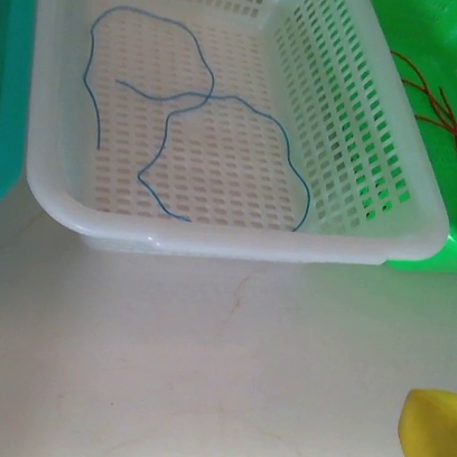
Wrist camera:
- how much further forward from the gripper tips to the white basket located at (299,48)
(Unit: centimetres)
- approximately 39.5 cm
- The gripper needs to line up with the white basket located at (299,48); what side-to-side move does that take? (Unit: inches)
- 4.7 in to the right
